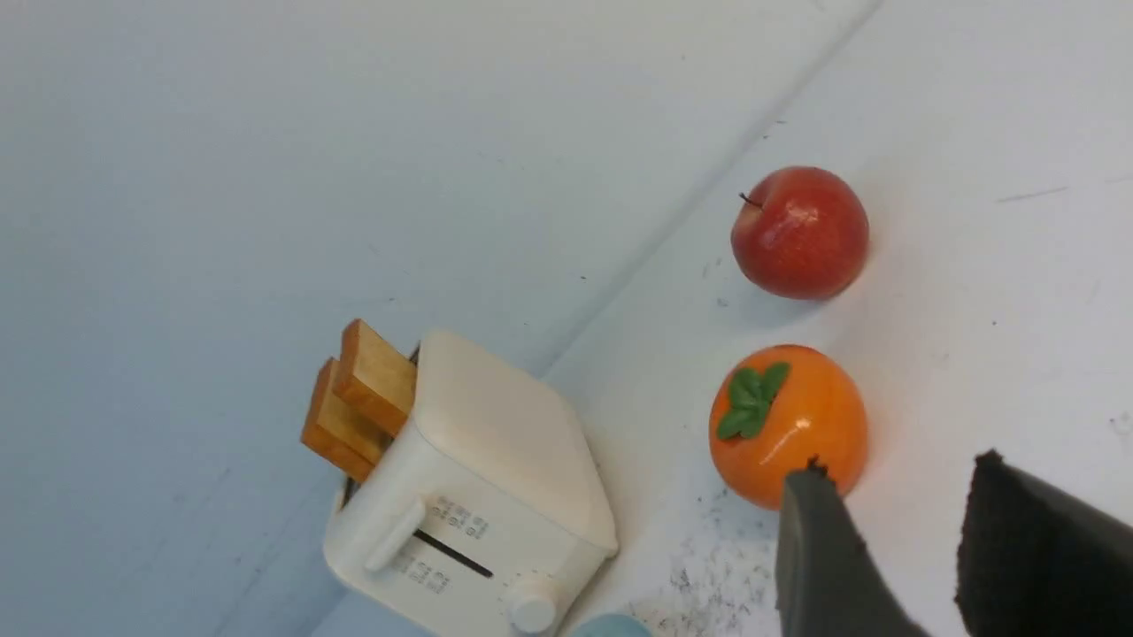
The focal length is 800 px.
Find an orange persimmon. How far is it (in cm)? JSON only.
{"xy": [789, 410], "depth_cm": 37.9}
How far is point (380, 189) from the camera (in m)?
0.75
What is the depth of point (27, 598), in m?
0.86
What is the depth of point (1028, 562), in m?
0.09
